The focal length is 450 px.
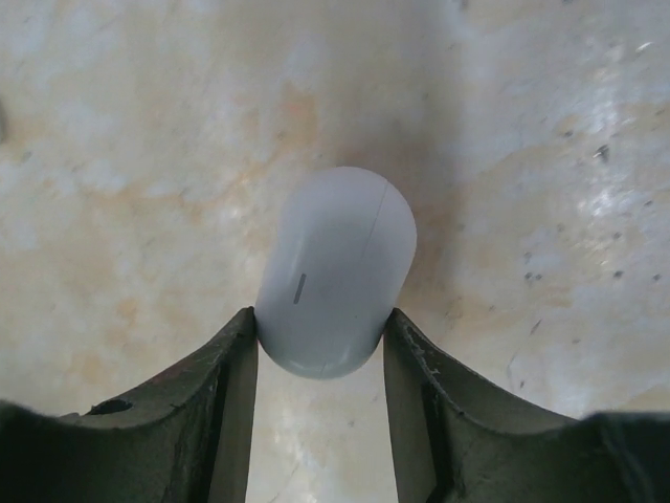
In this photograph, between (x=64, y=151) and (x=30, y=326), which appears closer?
(x=64, y=151)

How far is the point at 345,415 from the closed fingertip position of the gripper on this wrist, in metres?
0.06

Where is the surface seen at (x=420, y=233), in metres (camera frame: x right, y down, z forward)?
(0.027, -0.006, 0.145)

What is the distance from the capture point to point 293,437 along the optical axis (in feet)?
0.64

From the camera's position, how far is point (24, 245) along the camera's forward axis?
0.19m

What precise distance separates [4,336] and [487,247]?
230 millimetres

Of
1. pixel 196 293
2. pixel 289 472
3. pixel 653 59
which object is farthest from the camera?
pixel 289 472

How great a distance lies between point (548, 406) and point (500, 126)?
99 millimetres

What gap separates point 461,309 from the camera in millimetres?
152

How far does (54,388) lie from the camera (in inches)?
8.94

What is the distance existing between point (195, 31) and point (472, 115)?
0.09 m

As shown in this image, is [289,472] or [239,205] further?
[289,472]

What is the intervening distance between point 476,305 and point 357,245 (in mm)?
51

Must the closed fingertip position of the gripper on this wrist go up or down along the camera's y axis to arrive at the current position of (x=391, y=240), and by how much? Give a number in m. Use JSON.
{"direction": "up", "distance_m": 0.025}

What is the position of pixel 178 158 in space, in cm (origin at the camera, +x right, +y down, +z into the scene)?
(-5.4, -3.2, 15.8)

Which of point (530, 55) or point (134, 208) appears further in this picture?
point (134, 208)

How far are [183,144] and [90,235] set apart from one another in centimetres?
6.2

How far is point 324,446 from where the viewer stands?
0.19 meters

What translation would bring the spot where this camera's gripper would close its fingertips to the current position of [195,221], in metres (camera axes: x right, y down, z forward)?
(-0.048, -0.032, 0.017)

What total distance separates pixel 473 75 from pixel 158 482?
11.9 cm

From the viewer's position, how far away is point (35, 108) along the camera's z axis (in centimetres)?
16.5

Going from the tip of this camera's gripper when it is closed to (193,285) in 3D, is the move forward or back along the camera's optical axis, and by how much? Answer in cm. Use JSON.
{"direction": "forward", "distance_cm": 2.9}

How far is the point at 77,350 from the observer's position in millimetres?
211

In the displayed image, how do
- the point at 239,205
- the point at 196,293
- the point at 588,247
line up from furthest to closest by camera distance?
the point at 196,293
the point at 239,205
the point at 588,247

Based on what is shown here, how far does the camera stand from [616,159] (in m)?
0.12

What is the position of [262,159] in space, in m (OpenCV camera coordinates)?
(-0.024, -0.030, 0.150)

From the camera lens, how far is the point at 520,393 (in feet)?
0.52
